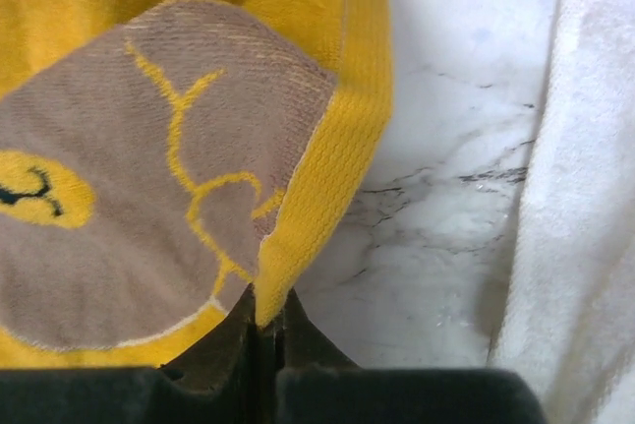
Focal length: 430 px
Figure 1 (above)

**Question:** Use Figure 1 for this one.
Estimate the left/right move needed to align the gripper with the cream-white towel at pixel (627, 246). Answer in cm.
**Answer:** Estimate: 9.8 cm to the right.

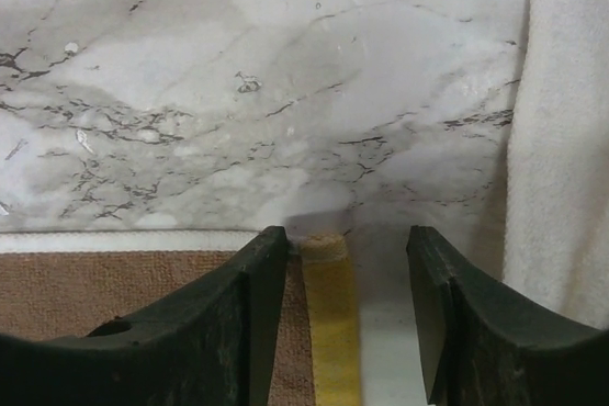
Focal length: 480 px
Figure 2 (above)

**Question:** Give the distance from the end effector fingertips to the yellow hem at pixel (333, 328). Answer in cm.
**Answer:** 3.3 cm in a straight line.

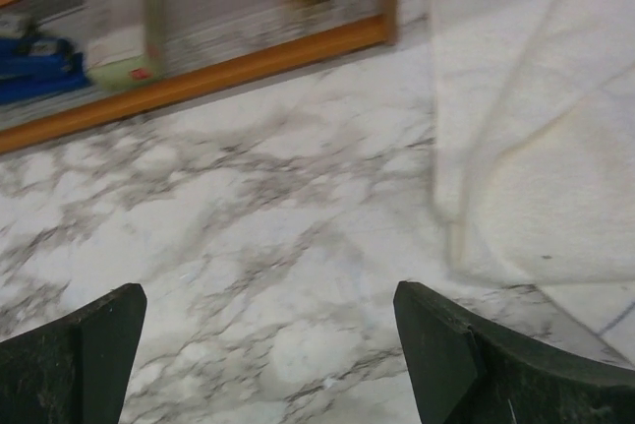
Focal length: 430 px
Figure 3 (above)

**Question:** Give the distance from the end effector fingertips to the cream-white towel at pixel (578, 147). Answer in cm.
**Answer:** roughly 22.7 cm

